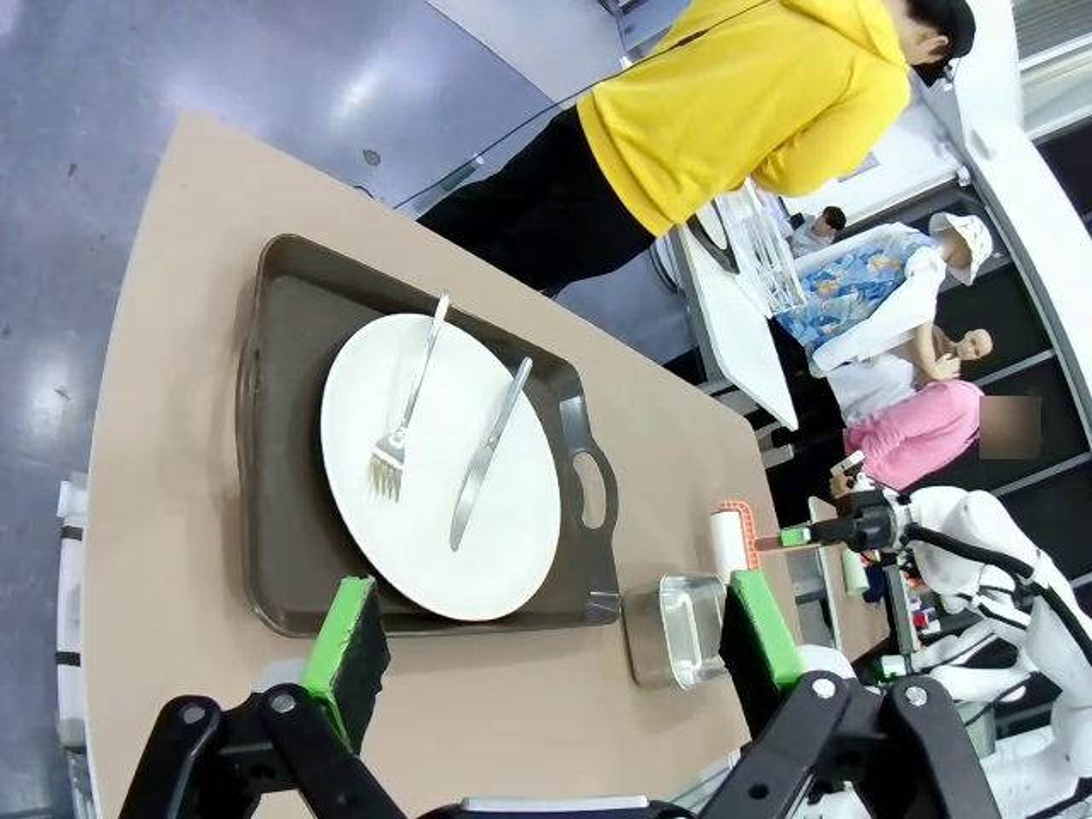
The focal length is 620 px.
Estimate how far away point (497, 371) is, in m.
0.58
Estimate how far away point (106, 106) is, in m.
1.12
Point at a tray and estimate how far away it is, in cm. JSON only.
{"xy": [316, 297], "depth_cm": 45.6}
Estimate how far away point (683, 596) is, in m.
0.65
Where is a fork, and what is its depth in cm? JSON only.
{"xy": [388, 453], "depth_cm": 45.1}
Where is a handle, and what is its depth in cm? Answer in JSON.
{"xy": [446, 299], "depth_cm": 51.8}
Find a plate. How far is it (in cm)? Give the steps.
Location: (483, 580)
Endpoints: (369, 325), (512, 612)
Size in pixels = √((512 − 369)² + (612 − 325)²) = 321 px
Real size ≈ 25.3 cm
Depth = focal length × real size / size in pixels = 620 × 25.3 / 321 = 48.9 cm
